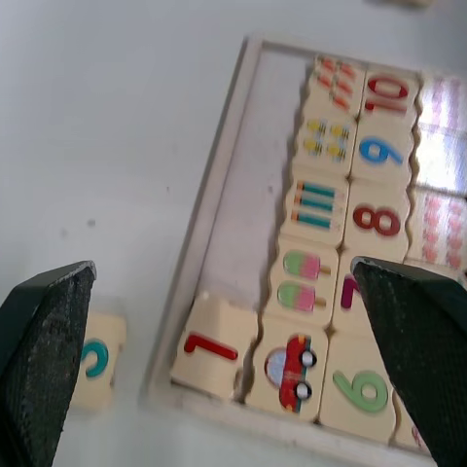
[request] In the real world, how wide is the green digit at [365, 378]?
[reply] around 0.018 m
